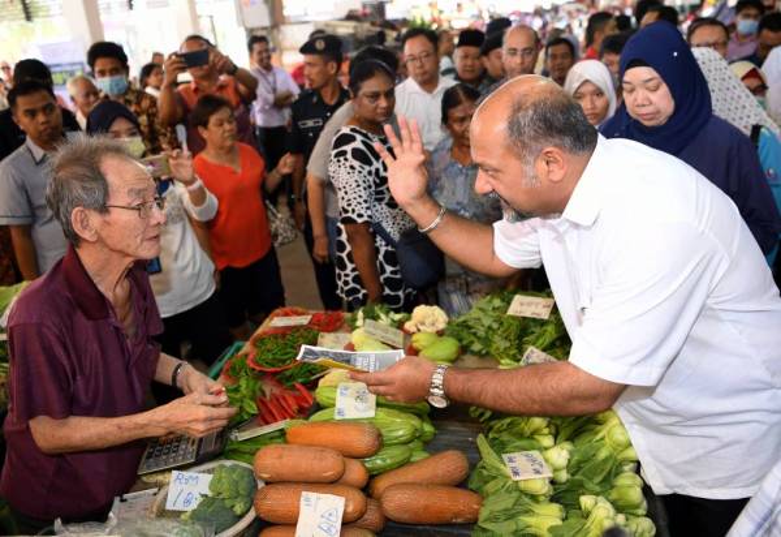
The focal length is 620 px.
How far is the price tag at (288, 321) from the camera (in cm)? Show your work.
Edges: (269, 322), (310, 320)
Physical span ≈ 20.1 cm
Apparent span = √((310 − 269)² + (322 − 320)²) = 41 px
Depth = focal length × physical span / apparent span = 620 × 20.1 / 41 = 304.0 cm
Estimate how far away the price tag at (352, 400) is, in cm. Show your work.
Edges: (334, 403), (376, 403)
Physical span ≈ 14.4 cm
Apparent span = 376 − 334 = 42 px
Depth = focal length × physical span / apparent span = 620 × 14.4 / 42 = 212.6 cm
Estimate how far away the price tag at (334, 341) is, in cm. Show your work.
Edges: (317, 339), (350, 340)
Physical span ≈ 14.8 cm
Apparent span = √((350 − 317)² + (340 − 339)²) = 33 px
Depth = focal length × physical span / apparent span = 620 × 14.8 / 33 = 278.1 cm
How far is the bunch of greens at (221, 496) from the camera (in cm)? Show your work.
Edges: (249, 466), (209, 531)
Physical span ≈ 22.2 cm
Apparent span = √((249 − 209)² + (531 − 466)²) = 76 px
Depth = focal length × physical span / apparent span = 620 × 22.2 / 76 = 181.1 cm
